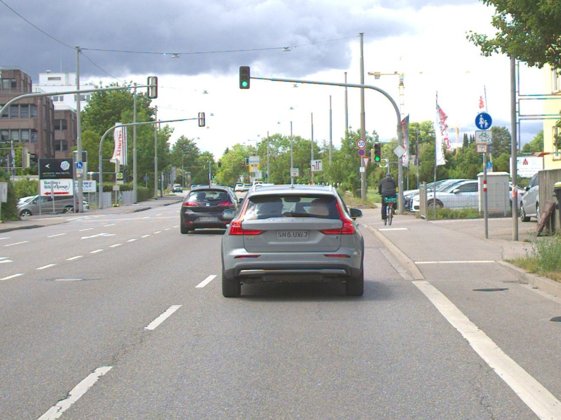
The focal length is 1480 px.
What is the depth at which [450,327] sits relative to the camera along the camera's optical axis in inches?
597

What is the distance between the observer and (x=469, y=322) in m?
15.6

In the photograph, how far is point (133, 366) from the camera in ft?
39.3

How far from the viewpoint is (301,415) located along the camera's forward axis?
9369 millimetres

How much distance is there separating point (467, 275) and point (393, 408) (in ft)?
45.6

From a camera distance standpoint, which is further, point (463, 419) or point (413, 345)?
point (413, 345)

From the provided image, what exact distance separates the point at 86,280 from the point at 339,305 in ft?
19.7

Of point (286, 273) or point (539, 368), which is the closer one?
point (539, 368)

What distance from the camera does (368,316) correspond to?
1625cm

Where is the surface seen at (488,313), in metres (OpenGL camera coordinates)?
(2.38, -1.17, -16.81)

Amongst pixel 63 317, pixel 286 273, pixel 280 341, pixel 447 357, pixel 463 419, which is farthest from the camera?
pixel 286 273

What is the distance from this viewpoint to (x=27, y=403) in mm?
9931

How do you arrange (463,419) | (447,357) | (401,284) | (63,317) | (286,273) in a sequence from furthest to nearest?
(401,284) → (286,273) → (63,317) → (447,357) → (463,419)

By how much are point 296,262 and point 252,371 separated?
628 centimetres

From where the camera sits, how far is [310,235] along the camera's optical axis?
59.4ft

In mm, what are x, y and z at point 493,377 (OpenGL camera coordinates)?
(1638, -1280, -11314)

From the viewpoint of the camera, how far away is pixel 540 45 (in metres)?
21.9

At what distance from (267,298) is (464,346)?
523cm

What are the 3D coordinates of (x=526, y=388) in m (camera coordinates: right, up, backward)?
(1.80, -1.30, -10.74)

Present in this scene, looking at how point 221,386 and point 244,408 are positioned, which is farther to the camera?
point 221,386

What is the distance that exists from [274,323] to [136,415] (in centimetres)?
623

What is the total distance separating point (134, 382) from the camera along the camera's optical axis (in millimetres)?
10969

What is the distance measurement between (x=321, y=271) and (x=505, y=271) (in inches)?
265
